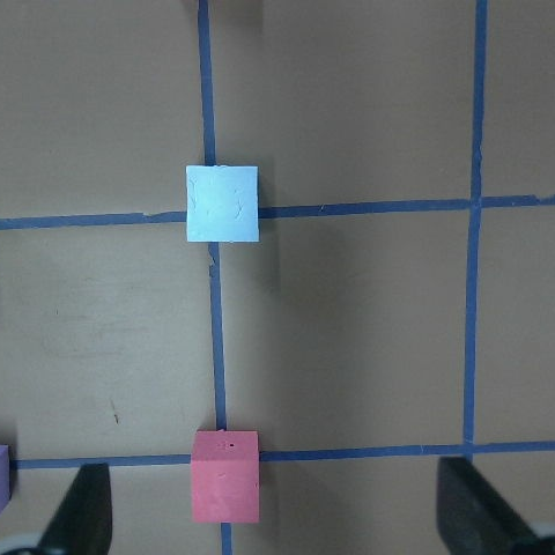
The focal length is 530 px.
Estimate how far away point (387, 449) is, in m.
0.53
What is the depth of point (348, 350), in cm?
51.4
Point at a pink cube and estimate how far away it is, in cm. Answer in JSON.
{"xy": [223, 456], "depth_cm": 48.9}
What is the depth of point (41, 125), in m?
0.49
